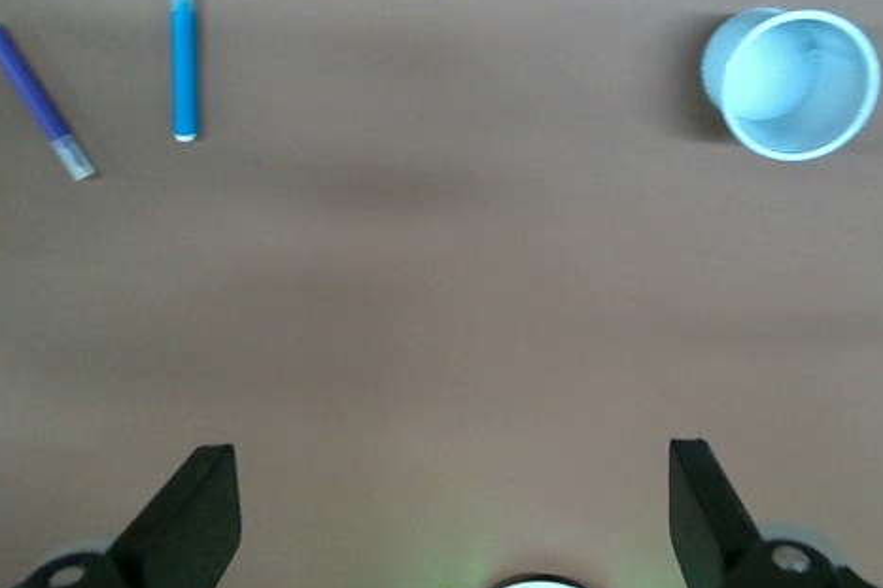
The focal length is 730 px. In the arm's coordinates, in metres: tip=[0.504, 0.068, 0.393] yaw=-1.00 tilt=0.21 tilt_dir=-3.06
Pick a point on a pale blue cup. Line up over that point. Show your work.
Pale blue cup: pixel (791, 76)
Going straight down, the gripper lands at: (536, 110)
Error right in the image ≈ 0.180 m
Error up in the image ≈ 0.027 m
Image right, in the arm's axes = (cos(yaw), sin(yaw)) = (cos(-1.00), sin(-1.00)) = (0.540, -0.841)
Image up, in the arm's axes = (-sin(yaw), cos(yaw)) = (0.841, 0.540)
Move = error right × image right + error up × image up = 0.180 × (0.540, -0.841) + 0.027 × (0.841, 0.540) = (0.120, -0.137) m
New position = tip + move = (0.504, 0.068) + (0.120, -0.137) = (0.624, -0.069) m
Distance to move = √(0.120² + (-0.137)²) = 0.182 m
Lined up before moving (within 0.02 m)? 0.182 ≥ 0.02, so no
